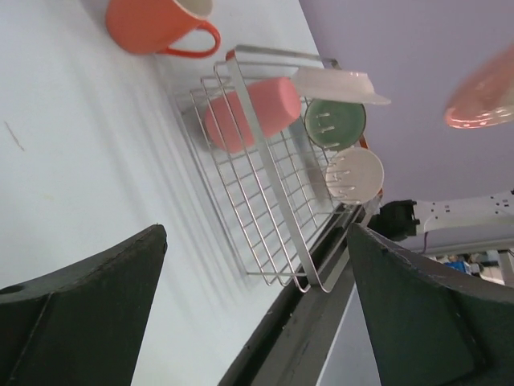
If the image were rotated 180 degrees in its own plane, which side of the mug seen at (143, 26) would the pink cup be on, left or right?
left

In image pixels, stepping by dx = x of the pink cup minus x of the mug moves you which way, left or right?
right

